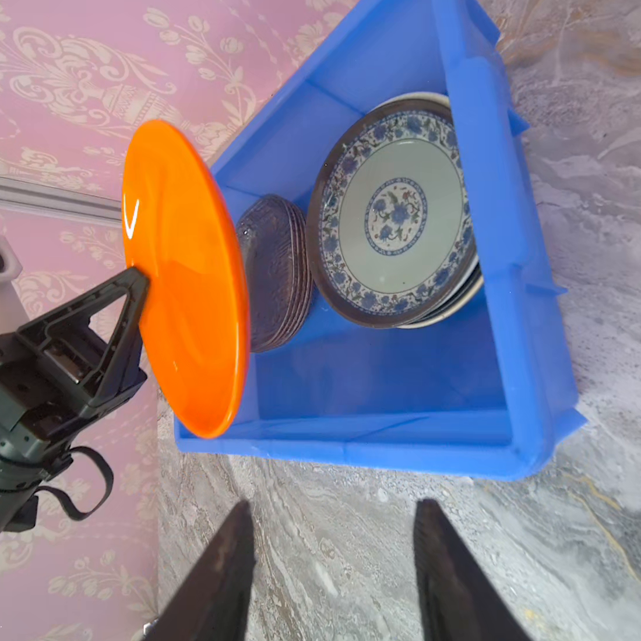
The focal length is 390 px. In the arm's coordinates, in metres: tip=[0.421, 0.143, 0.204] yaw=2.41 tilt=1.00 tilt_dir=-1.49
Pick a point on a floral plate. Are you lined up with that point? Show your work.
Floral plate: at (388, 223)
Spot straight below the gripper: (502, 458)
Gap right in the picture ≈ -0.106 m
Gap up in the picture ≈ 0.131 m
Picture right, in the arm's axes = (cos(yaw), sin(yaw)) = (cos(2.41), sin(2.41)) = (-0.744, 0.668)
Picture up, in the arm's axes = (-sin(yaw), cos(yaw)) = (-0.668, -0.744)
Move = gap right · picture right + gap up · picture up = -0.106 · (-0.744, 0.668) + 0.131 · (-0.668, -0.744) = (-0.009, -0.168) m
New position = tip + move = (0.421, 0.143) + (-0.009, -0.168) = (0.412, -0.025) m
Length of the move = √((-0.009)² + (-0.168)²) = 0.168 m
Lined up (within 0.02 m)? 0.168 ≥ 0.02, so no
